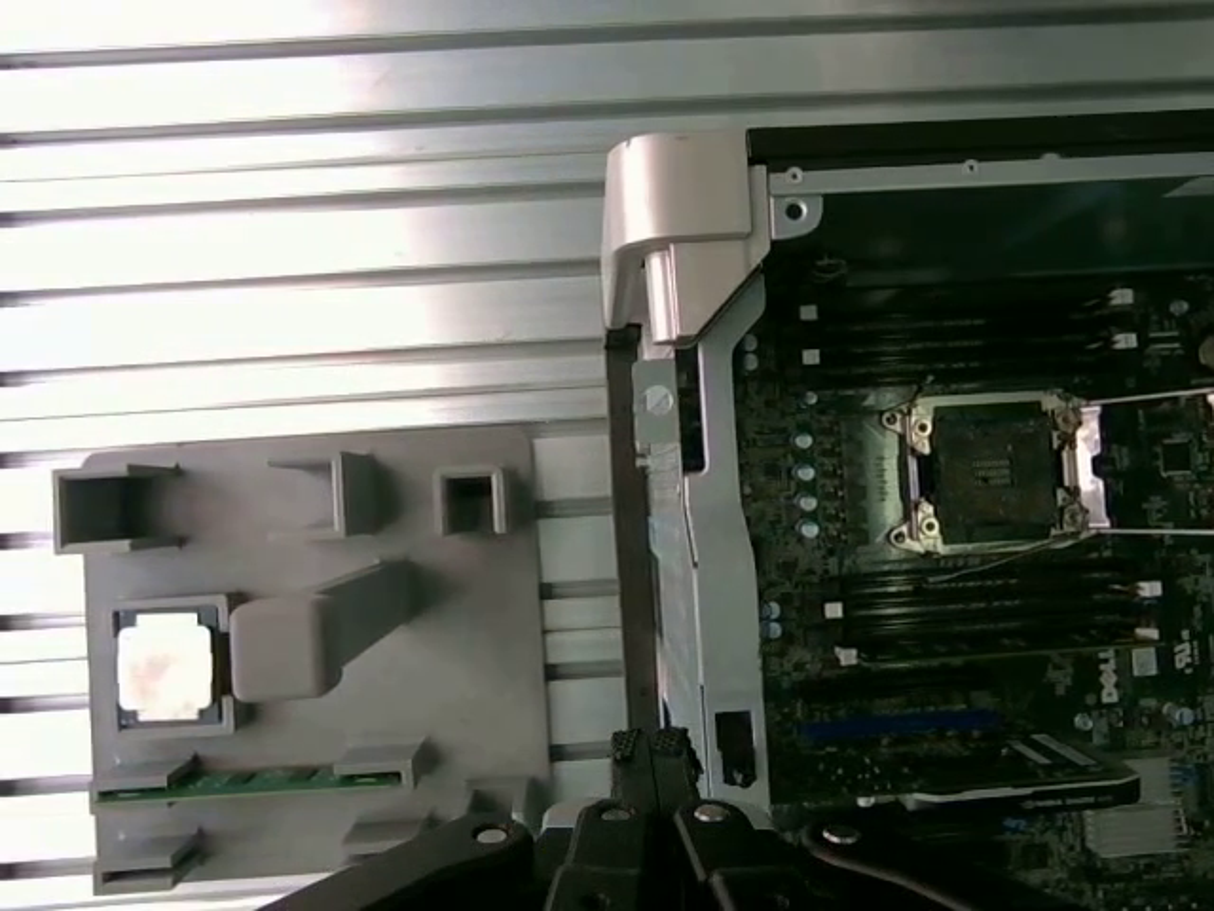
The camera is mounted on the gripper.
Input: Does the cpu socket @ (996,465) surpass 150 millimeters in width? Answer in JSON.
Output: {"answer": false}
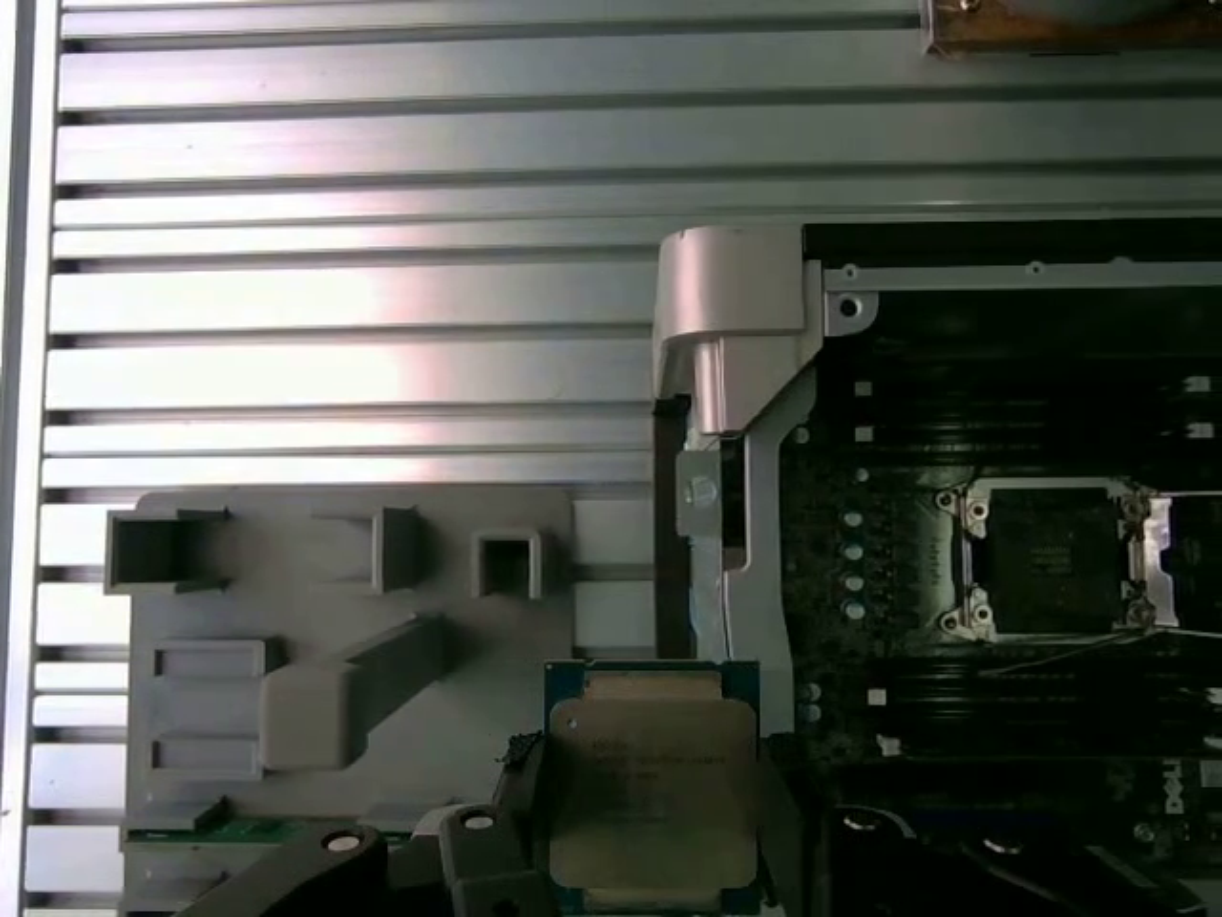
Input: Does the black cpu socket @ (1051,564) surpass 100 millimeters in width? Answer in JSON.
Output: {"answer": false}
